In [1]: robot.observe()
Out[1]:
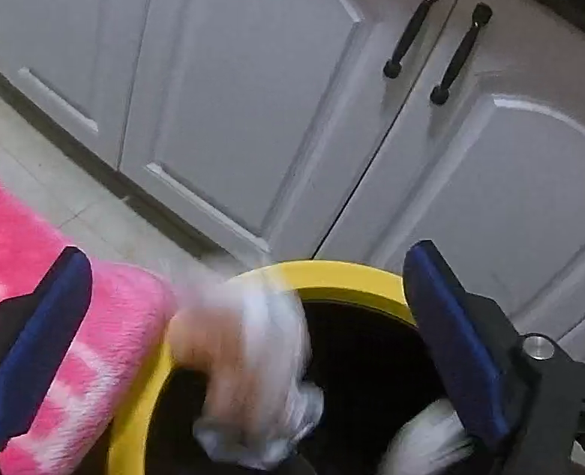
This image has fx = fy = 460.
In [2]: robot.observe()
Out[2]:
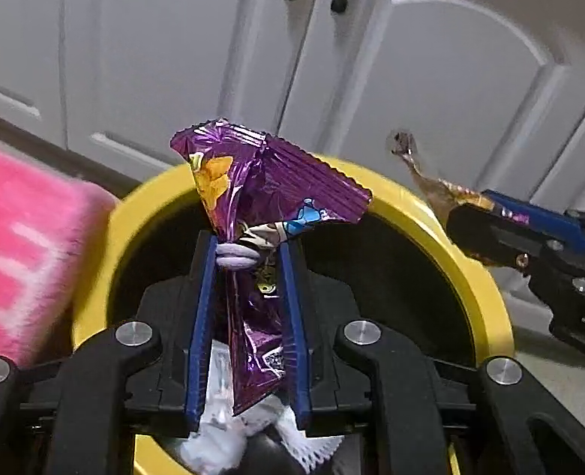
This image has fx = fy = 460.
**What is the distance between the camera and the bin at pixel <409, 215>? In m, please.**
0.345 m

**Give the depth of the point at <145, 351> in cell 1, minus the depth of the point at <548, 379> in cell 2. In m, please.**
-0.647 m

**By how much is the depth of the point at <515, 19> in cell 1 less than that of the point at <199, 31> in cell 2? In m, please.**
0.174 m

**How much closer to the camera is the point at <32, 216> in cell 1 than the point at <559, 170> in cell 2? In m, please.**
0.381 m

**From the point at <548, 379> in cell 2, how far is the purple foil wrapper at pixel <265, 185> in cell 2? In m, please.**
0.977 m

